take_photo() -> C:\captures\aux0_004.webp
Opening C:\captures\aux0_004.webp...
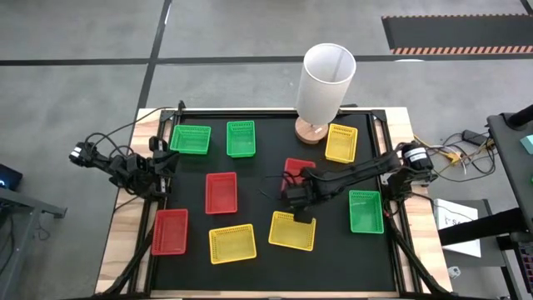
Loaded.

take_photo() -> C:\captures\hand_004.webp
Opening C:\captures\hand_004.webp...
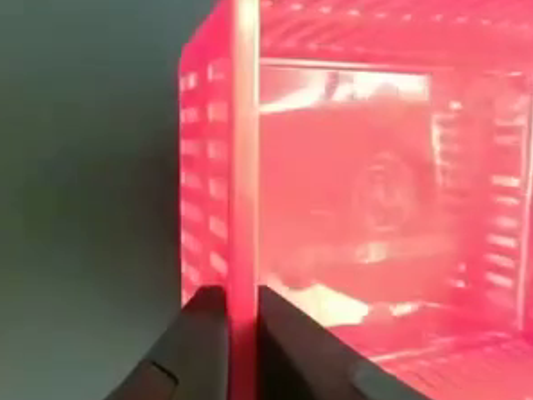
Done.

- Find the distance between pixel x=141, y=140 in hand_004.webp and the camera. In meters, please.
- It's roughly 0.164 metres from the lens.
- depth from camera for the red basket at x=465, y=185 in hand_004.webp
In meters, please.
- Roughly 0.203 metres.
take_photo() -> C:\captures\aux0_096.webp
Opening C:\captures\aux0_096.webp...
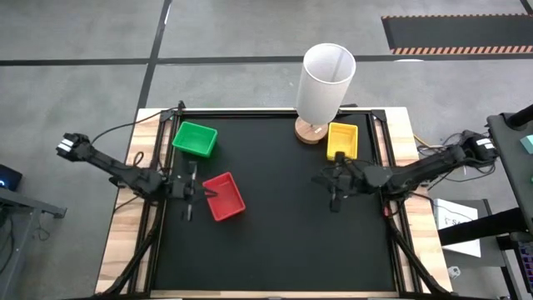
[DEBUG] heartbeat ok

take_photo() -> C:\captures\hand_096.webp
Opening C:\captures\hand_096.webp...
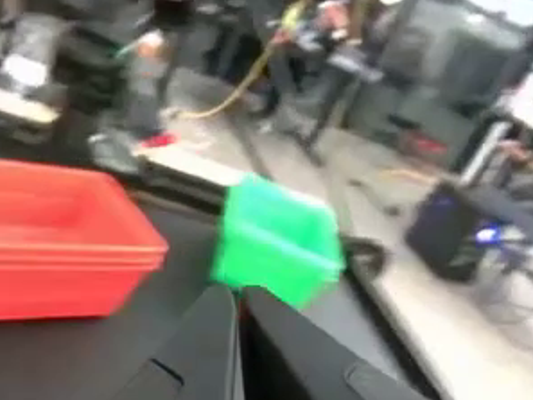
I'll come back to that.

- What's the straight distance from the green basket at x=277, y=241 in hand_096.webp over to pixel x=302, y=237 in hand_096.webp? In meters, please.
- I get 0.128 metres.
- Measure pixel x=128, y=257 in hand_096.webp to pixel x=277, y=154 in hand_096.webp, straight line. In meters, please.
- approx 3.979 metres
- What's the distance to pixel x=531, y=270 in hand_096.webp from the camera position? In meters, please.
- 3.844 metres.
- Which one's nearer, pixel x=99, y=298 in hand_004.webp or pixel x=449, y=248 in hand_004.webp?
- Pixel x=99, y=298 in hand_004.webp is nearer the lens.
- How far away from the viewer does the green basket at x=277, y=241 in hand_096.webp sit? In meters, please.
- Around 0.560 metres.
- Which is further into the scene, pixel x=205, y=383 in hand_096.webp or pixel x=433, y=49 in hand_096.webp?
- Pixel x=433, y=49 in hand_096.webp, by depth.
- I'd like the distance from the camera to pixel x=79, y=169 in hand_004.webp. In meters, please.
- I'd estimate 0.159 metres.
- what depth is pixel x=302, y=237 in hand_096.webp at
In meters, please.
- About 0.685 metres.
